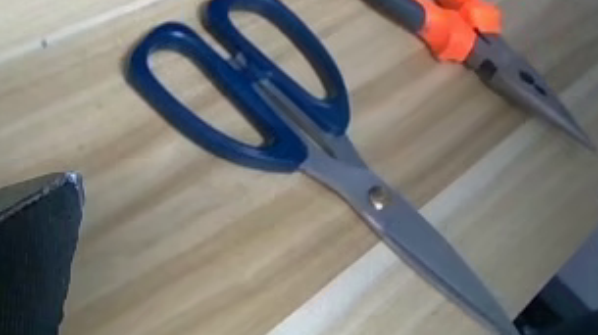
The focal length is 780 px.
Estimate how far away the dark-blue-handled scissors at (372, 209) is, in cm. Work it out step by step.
Real span ≈ 16.2 cm
Endpoints: (193, 30), (490, 326)
Span in pixels = √((490 - 193)² + (326 - 30)²) = 419 px
Depth = focal length · real span / span in pixels = 780 · 16.2 / 419 = 30.2 cm
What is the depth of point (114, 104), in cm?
29.7
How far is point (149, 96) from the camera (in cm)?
29.3
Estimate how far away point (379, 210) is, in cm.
29.7
